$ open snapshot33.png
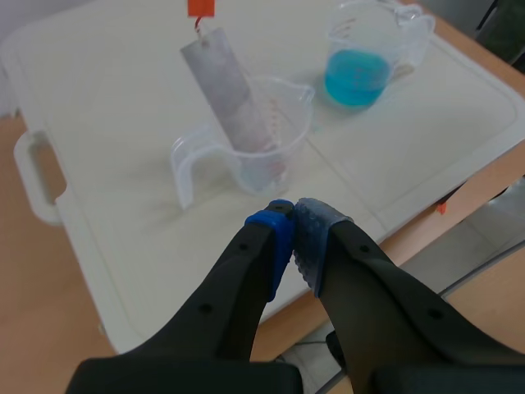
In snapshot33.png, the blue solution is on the right.
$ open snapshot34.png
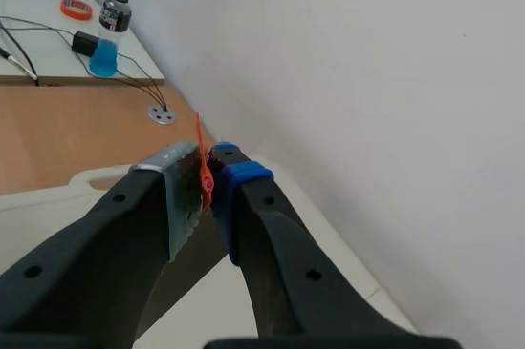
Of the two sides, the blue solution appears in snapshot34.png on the left.
